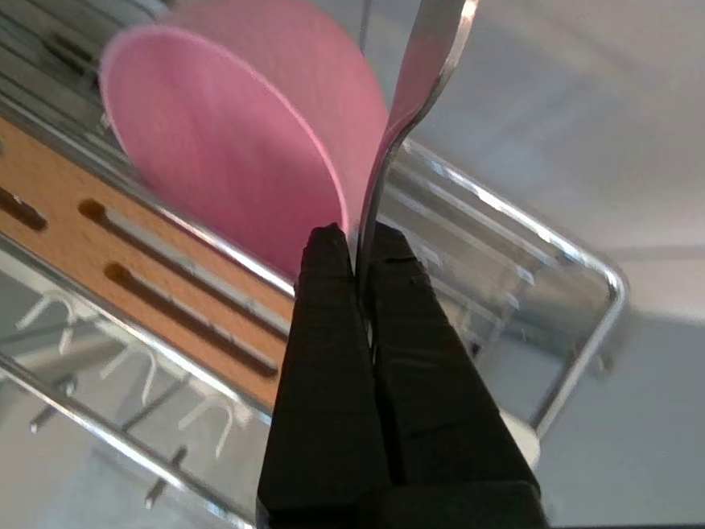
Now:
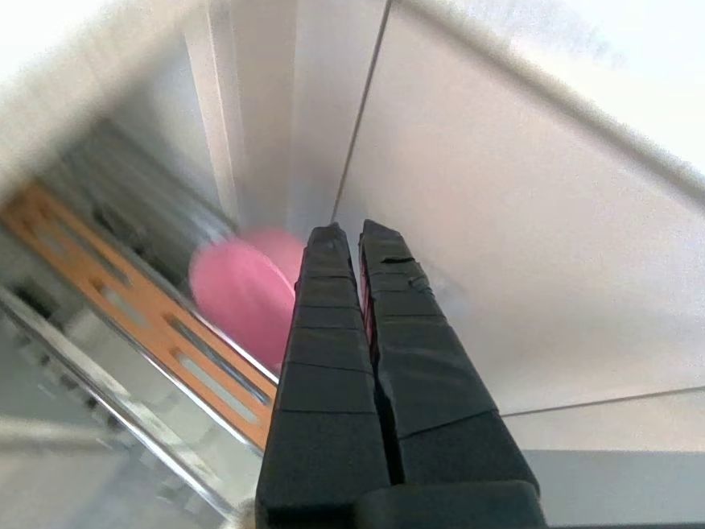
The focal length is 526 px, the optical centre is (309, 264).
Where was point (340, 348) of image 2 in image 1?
on the gripper
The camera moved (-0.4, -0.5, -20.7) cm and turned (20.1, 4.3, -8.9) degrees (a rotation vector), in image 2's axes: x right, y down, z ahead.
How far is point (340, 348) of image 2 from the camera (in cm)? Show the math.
Match in image 1: it moves with the camera, so can't triangulate
Depth ≈ 9.4 cm
